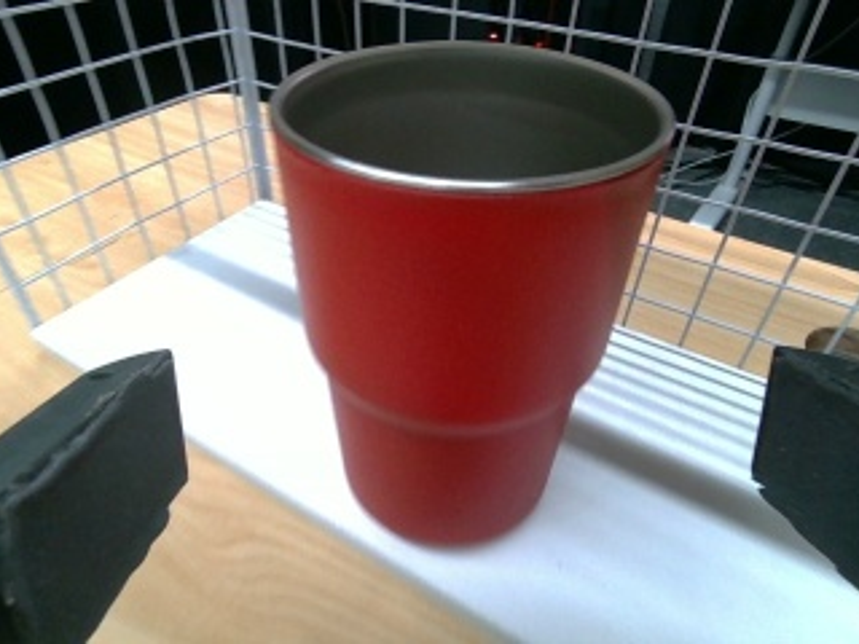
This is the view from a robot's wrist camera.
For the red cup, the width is 7.6 centimeters.
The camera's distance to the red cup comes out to 10.9 centimeters.
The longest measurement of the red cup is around 14.1 centimeters.
